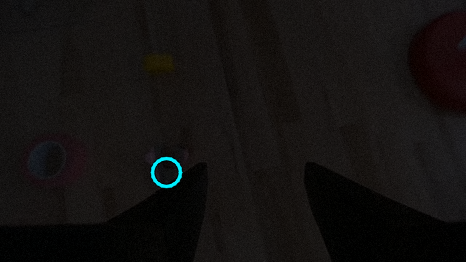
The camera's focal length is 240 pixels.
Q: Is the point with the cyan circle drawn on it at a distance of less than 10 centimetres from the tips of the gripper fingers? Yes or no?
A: No
